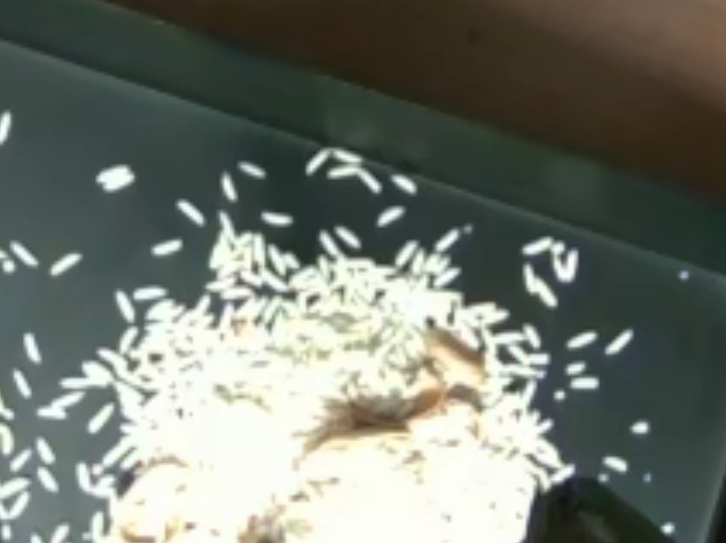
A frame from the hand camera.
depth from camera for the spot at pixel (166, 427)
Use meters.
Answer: Looks like 0.241 meters.
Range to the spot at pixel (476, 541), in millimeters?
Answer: I'd say 248 millimeters.
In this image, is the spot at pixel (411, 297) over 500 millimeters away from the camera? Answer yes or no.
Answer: no
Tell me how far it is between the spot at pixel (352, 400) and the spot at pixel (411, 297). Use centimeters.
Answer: It comes to 2.6 centimeters.
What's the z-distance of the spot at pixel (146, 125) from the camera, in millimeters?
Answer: Looks like 239 millimeters.
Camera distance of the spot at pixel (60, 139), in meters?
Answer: Estimated at 0.236 meters.
